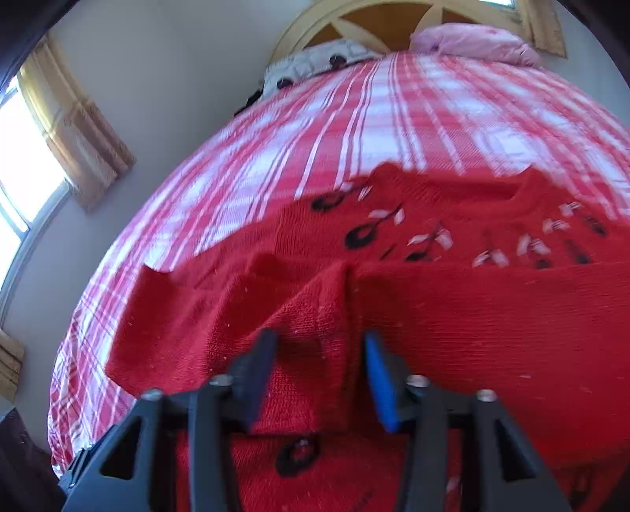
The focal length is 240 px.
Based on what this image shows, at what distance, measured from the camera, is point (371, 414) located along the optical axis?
9.7cm

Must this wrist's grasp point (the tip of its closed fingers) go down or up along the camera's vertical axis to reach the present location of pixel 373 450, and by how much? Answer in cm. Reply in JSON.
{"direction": "down", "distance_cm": 4.9}

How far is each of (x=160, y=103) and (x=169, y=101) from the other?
74 millimetres

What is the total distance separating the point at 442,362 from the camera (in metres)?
0.102

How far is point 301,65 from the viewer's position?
2.686 ft

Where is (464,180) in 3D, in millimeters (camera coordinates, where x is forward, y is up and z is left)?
(167, 76, -124)

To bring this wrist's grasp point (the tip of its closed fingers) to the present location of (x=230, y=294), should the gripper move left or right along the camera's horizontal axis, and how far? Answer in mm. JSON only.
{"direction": "left", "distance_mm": 54}

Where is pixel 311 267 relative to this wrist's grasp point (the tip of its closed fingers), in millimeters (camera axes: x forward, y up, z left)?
(33, 39, 5)

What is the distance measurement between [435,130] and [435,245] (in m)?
0.197

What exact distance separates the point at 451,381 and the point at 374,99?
1.607 ft

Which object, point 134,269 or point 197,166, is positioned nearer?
point 134,269

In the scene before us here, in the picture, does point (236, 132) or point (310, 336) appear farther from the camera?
point (236, 132)

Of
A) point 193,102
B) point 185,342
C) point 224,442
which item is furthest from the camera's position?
point 193,102

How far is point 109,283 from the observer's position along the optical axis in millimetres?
338

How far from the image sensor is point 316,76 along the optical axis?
0.836 m

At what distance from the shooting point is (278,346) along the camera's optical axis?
0.112 meters

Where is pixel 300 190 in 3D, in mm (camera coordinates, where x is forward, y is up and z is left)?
(242, 85, 18)

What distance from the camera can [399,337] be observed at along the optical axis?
0.372 ft

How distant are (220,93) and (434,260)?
2025 millimetres

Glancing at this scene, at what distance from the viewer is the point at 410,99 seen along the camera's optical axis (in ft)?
1.091

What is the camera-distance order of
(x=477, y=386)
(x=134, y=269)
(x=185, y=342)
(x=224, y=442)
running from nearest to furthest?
1. (x=224, y=442)
2. (x=477, y=386)
3. (x=185, y=342)
4. (x=134, y=269)

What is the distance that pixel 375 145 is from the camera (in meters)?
0.249

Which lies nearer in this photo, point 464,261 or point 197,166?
point 464,261

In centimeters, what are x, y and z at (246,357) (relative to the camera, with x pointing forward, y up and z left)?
(8.7, -3.3, 2.7)

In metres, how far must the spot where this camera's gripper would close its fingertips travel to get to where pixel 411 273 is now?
0.063

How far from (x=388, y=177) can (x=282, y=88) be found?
105.1 cm

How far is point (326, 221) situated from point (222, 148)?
0.499 m
